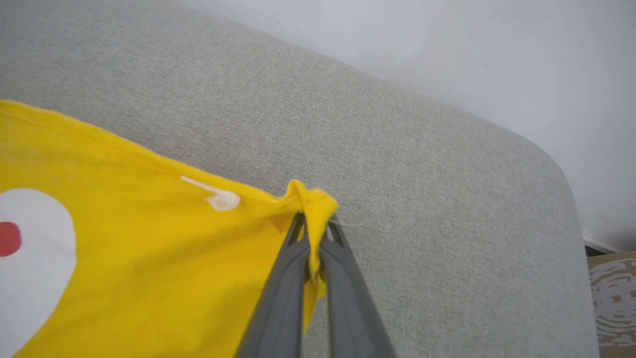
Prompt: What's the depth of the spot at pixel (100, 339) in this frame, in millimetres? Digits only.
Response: 126

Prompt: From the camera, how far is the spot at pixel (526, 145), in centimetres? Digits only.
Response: 28.2

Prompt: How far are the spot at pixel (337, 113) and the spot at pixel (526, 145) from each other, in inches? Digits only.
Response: 9.2

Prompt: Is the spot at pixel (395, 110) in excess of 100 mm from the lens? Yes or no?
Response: Yes

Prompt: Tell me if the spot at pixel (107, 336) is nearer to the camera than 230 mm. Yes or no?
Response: Yes

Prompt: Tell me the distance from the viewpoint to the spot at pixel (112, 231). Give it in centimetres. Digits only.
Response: 14.9

